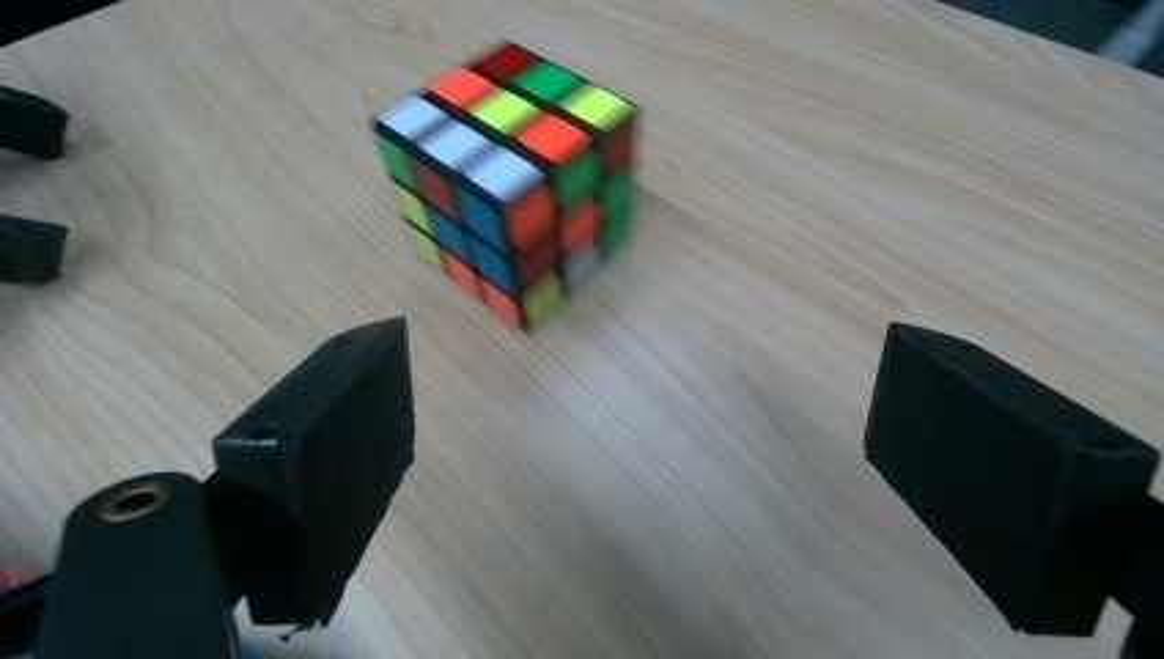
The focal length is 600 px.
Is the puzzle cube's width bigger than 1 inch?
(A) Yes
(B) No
(A)
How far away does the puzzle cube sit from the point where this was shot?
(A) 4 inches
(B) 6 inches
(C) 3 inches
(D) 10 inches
(B)
